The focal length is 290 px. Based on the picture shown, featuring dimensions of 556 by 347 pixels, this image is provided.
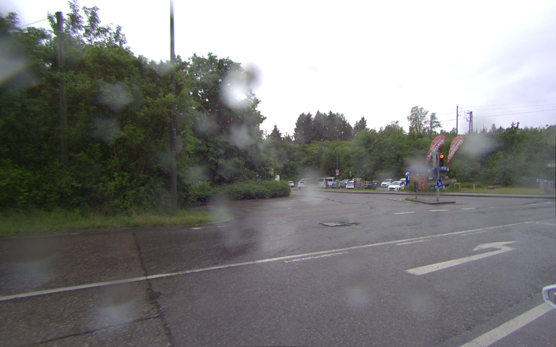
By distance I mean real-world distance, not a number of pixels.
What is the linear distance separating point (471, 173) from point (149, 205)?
56.0 m

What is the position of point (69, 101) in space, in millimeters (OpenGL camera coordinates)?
(-7716, 2597, -10461)

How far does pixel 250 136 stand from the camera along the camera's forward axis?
24982 mm

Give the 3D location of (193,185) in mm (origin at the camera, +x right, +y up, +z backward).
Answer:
(-3284, -370, -10755)

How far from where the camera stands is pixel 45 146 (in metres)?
9.35

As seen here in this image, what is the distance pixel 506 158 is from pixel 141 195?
57181 millimetres

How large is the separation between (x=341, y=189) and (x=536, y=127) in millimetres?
42665

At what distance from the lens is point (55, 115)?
928cm

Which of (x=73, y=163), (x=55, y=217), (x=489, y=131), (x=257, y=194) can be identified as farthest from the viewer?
(x=489, y=131)

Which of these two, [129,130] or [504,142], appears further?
[504,142]

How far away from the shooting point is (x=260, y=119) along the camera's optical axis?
2729cm

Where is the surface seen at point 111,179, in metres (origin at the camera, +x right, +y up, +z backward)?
(-5.17, -0.11, -8.76)

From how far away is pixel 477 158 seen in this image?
1998 inches

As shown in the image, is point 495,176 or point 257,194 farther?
point 495,176

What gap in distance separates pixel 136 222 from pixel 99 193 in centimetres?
227

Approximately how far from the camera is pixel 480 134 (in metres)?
56.6

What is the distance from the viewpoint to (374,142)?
203 ft

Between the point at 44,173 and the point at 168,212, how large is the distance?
12.2 ft

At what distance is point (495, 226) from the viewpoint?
8884 millimetres

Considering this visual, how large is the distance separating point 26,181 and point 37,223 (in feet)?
5.62

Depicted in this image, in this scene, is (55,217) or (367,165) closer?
(55,217)

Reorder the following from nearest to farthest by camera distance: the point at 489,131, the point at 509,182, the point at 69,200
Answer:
the point at 69,200 → the point at 509,182 → the point at 489,131

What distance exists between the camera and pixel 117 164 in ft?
29.2
